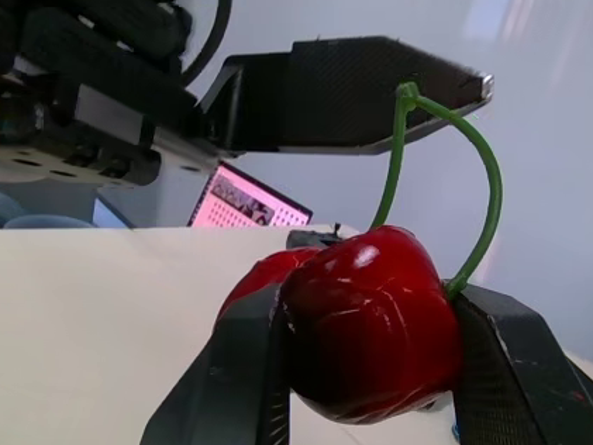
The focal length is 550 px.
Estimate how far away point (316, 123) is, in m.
0.136
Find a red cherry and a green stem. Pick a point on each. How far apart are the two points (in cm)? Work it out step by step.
Red cherry: at (375, 335), depth ~ 8.1 cm
Green stem: at (450, 114), depth ~ 11.3 cm
Gap across the image ~ 4.5 cm
Depth gap = 11.3 - 8.1 = 3.2 cm
Total distance = sqrt(gap across the image**2 + depth gap**2) = sqrt(4.5**2 + 3.2**2) = 5.5 cm
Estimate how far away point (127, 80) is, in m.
0.130
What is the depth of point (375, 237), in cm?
9.0
